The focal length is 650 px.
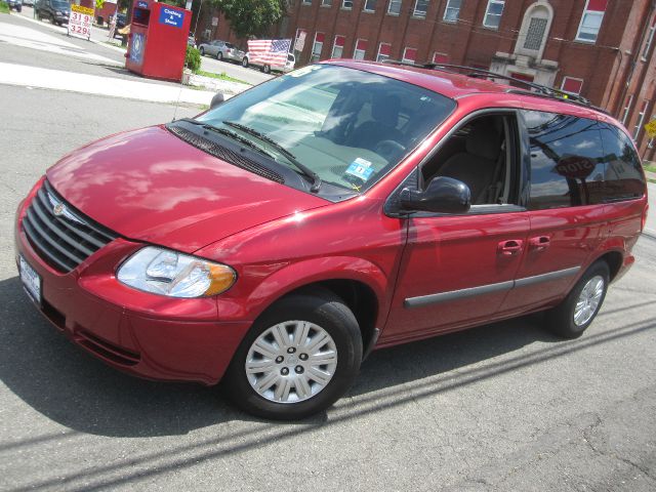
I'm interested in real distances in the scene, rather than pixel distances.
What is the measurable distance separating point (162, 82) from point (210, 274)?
16284 millimetres

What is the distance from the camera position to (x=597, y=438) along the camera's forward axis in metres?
3.99

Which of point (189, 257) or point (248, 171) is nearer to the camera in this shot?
point (189, 257)

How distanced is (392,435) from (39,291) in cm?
197

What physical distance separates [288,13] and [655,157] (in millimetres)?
30876

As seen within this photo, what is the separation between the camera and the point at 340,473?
10.1ft

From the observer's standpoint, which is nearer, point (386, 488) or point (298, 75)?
point (386, 488)

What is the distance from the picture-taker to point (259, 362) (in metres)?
3.18

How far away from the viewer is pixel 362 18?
4481 cm

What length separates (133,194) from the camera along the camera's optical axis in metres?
3.16

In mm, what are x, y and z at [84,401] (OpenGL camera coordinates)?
(-1187, -757, -3148)

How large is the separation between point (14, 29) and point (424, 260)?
27.1 m

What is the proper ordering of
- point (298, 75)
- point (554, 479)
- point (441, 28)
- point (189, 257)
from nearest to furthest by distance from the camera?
point (189, 257) → point (554, 479) → point (298, 75) → point (441, 28)

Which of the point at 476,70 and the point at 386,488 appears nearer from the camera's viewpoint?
the point at 386,488

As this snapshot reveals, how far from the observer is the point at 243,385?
3.20m

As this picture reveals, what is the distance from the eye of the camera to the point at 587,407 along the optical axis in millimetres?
4398

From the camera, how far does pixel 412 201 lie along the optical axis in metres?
3.46

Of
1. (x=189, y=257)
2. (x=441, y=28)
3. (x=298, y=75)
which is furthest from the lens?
(x=441, y=28)

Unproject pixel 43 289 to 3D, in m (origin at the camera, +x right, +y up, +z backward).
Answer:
(-1.36, -0.21, -3.09)

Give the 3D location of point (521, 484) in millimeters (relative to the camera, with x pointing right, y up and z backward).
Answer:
(1000, -1233, -3342)

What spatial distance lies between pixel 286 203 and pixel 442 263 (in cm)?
108

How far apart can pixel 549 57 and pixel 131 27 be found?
2303 centimetres

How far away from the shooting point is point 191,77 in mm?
20672
